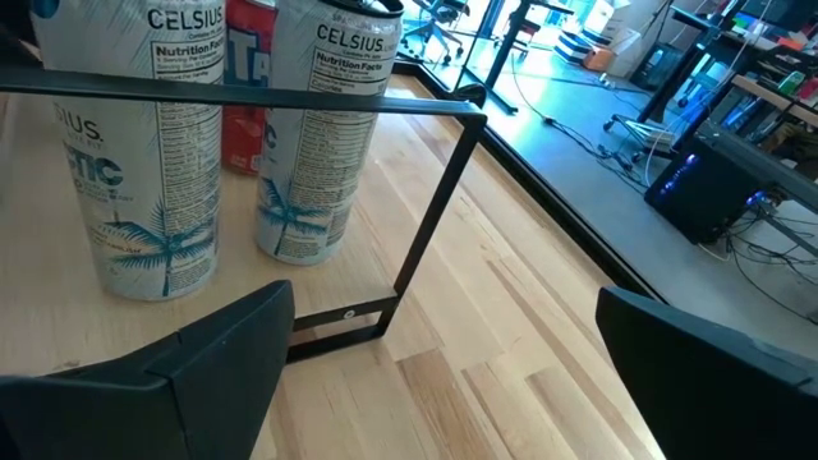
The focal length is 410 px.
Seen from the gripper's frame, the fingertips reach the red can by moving 139 mm to the left, 21 mm up and 208 mm forward.
